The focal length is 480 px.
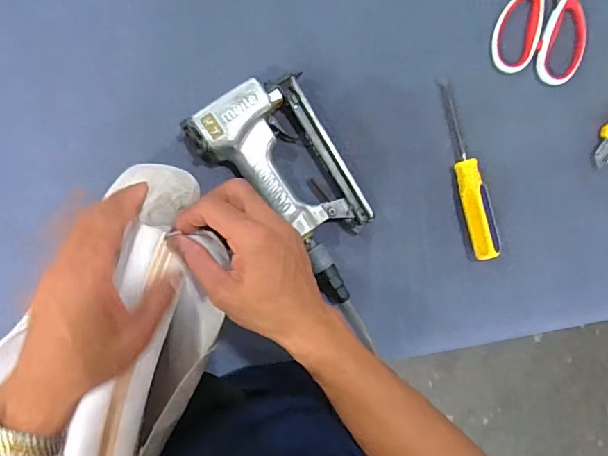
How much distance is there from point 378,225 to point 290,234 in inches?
8.89

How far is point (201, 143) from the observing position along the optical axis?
50.3 centimetres

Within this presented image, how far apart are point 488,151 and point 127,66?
0.400 metres

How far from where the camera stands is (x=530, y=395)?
1328 millimetres

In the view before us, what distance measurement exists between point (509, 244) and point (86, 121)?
493 millimetres

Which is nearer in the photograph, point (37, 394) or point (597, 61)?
point (37, 394)

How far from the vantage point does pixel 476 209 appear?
532mm

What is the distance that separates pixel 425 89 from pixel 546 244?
234 millimetres

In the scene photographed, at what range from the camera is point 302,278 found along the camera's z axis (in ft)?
1.128

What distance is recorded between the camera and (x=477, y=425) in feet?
4.264

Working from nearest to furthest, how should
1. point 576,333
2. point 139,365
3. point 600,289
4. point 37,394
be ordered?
point 37,394 → point 139,365 → point 600,289 → point 576,333

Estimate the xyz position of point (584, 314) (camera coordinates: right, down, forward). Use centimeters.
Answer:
(36.4, 11.4, 61.0)

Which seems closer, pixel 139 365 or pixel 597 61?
pixel 139 365

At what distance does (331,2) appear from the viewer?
552 mm

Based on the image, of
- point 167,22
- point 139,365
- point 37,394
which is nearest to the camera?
point 37,394

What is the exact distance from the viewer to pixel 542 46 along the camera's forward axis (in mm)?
554

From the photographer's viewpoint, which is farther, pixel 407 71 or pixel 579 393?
pixel 579 393

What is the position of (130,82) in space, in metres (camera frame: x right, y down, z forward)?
(-0.182, -0.149, 0.527)

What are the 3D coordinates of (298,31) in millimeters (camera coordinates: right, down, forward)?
(-6, -207, 550)

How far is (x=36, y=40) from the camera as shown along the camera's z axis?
1.722 ft

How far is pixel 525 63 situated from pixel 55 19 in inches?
19.71

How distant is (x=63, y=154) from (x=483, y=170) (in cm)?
46.3

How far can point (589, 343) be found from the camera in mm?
1294
